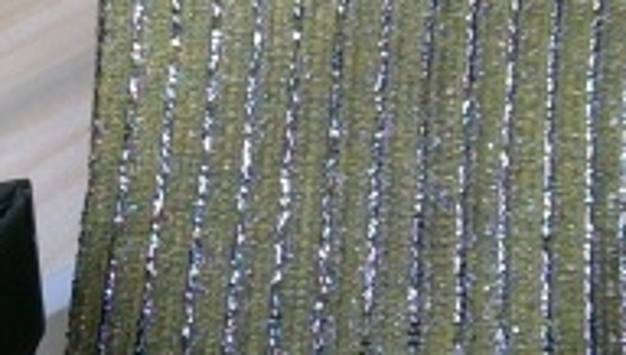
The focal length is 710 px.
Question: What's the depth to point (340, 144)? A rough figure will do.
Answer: 9 cm.

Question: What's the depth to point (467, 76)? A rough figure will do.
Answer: 9 cm.

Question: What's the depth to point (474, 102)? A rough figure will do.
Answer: 9 cm.

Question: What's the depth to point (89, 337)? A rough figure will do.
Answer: 9 cm.

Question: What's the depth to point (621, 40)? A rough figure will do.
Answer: 10 cm.

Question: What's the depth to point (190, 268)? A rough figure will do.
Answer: 9 cm.

